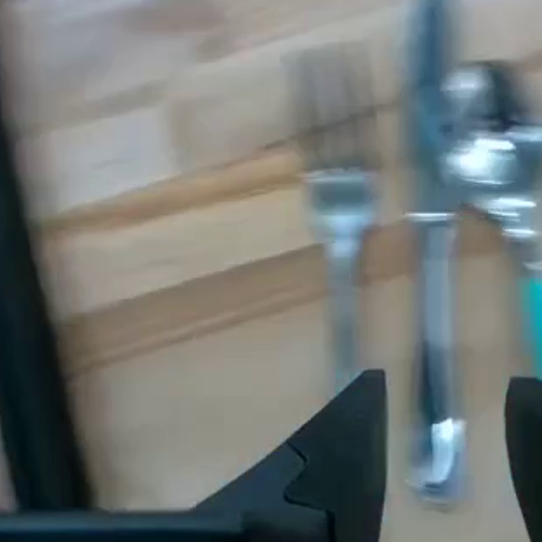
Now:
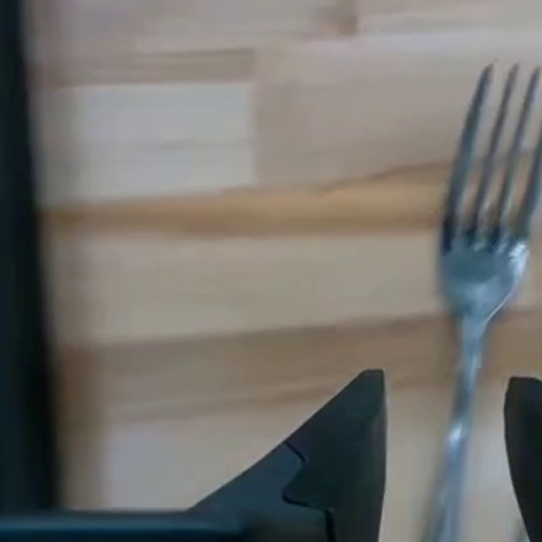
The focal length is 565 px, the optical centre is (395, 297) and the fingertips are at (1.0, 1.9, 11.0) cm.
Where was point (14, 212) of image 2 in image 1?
[12, 228]
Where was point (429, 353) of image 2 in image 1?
[316, 273]
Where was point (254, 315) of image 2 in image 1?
[189, 268]
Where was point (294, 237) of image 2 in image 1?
[208, 206]
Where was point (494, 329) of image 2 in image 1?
[360, 247]
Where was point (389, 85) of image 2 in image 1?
[254, 84]
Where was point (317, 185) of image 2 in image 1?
[218, 165]
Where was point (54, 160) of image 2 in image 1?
[35, 187]
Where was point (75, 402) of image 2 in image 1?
[74, 358]
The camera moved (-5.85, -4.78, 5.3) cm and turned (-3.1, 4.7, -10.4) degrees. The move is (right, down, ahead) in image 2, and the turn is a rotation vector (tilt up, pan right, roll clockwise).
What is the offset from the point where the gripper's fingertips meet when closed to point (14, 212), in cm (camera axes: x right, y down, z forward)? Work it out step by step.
Match in image 1: (12, 228)
Lens distortion: small
With the camera's turn undone = (12, 228) rotated by (3.1, -4.7, 10.4) degrees = (-41, 114)
Shift in y = 114 - 212 = -98 px
Pixels from centre = 114 - 297 = -183 px
Depth = (focal length * move down - pixels from centre * move ahead) / shift = (565 * (-4.78) - (-183) * 5.3) / (-98) = (-2700.7 - (-969.9)) / (-98) = -1730.8 / (-98) = 17.7 cm
Right of the camera: about -12.1 cm
Down from the camera: about -2.7 cm
Offset = (right, down, depth) - fingertips = (-12.1, -2.7, 17.7) - (1.0, 1.9, 11.0) = (-13.1, -4.6, 6.7) cm
Is that point where the fingertips would close? no
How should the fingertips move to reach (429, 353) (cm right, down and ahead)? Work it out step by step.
Match in image 1: (316, 273)
Lens distortion: small
With the camera's turn undone = (316, 273) rotated by (3.1, -4.7, 10.4) degrees = (276, 223)
Shift in x = 276 - 429 = -153 px
Pixels from centre = 276 - 395 = -119 px
Depth = (focal length * move right - pixels from centre * move ahead) / shift = (565 * (-5.85) - (-119) * 5.3) / (-153) = (-3305.25 - (-630.7)) / (-153) = -2674.55 / (-153) = 17.5 cm
Right of the camera = (x - centre x) * depth / focal length = (429 - 395) * 17.5 / 565 = 1.1 cm
Down from the camera = (y - centre y) * depth / focal length = (353 - 297) * 17.5 / 565 = 1.7 cm
Offset = (right, down, depth) - fingertips = (1.1, 1.7, 17.5) - (1.0, 1.9, 11.0) = (0.1, -0.2, 6.5) cm
Is that point where the fingertips would close? no
